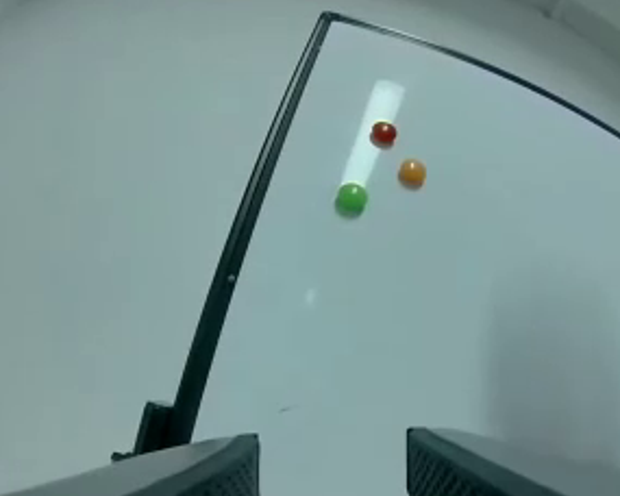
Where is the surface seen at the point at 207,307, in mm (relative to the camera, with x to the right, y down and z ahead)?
(-87, 50, 269)

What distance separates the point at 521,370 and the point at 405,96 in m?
0.357

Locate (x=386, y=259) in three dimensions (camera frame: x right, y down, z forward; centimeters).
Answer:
(7.2, 1.1, 30.5)

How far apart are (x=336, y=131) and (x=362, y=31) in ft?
0.777

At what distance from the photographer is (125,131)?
0.343 m

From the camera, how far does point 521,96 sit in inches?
17.77

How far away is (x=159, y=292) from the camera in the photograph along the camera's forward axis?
271 mm

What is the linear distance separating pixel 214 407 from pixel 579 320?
0.389 meters

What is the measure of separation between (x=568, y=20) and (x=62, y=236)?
255.1 centimetres

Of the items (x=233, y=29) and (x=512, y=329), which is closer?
(x=512, y=329)

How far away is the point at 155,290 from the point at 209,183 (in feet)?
0.386

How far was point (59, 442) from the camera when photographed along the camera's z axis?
0.208 meters

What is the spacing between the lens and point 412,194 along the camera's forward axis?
34.0 cm

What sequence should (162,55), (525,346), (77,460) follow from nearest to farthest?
(77,460) → (525,346) → (162,55)

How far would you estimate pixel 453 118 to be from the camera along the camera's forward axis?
403 millimetres

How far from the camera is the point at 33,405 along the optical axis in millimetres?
218

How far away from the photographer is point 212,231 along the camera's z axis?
0.300m

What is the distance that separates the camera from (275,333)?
0.873ft

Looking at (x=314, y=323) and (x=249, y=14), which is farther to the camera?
(x=249, y=14)

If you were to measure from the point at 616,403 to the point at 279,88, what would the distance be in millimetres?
549

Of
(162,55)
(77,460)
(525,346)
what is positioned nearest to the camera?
(77,460)

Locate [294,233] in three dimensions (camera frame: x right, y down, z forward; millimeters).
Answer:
(-14, -13, 307)

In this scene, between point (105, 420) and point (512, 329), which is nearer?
point (105, 420)
